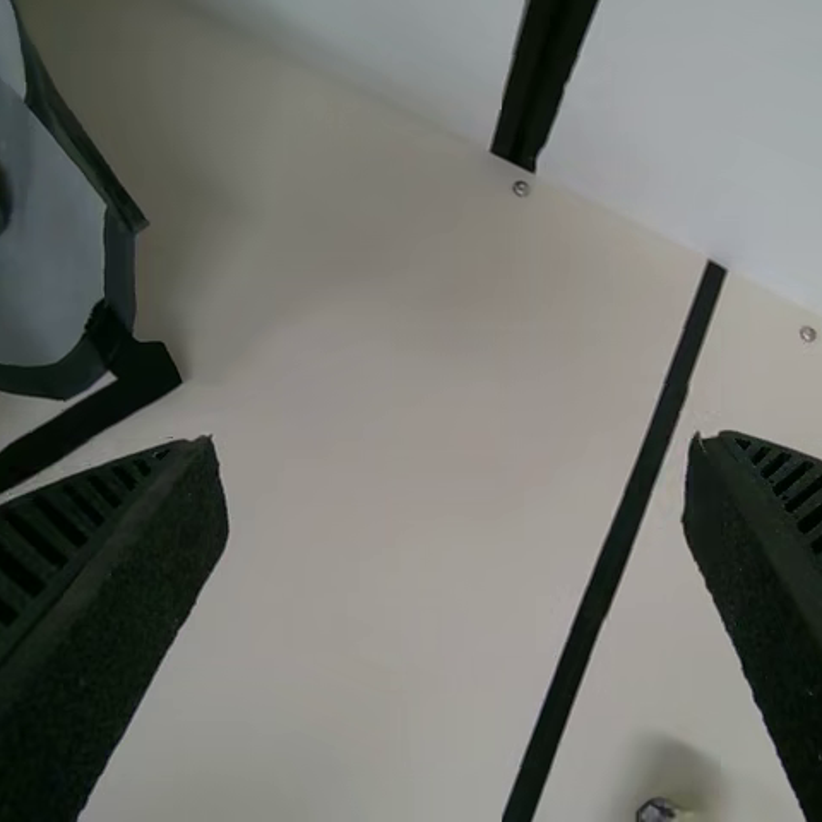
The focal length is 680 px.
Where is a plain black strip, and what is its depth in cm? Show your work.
Pixel: (514, 136)
Edges: (511, 66), (564, 86)
Size in pixels = √((564 - 511)² + (86 - 66)²) = 57 px
Actual size ≈ 3.9 cm
Depth = focal length × actual size / size in pixels = 680 × 3.9 / 57 = 46.5 cm
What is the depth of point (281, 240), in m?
0.478
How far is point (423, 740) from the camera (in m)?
0.399
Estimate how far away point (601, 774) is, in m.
0.412
